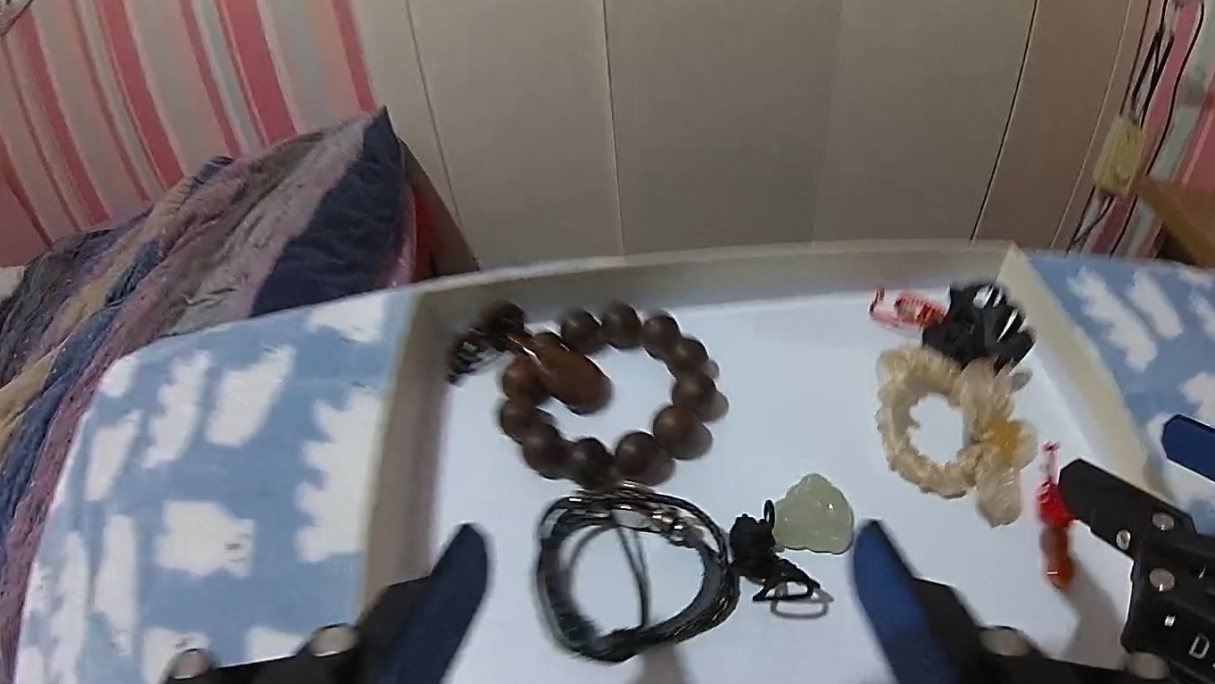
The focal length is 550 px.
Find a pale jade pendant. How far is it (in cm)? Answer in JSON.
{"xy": [812, 528], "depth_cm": 19.7}
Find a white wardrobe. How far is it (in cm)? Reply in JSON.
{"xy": [713, 42], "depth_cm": 78.6}
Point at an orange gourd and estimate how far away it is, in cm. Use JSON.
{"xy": [1053, 533], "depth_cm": 18.9}
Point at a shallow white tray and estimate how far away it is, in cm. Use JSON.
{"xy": [399, 444], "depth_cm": 20.6}
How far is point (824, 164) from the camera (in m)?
0.987
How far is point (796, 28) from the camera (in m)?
0.770
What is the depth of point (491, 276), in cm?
25.0
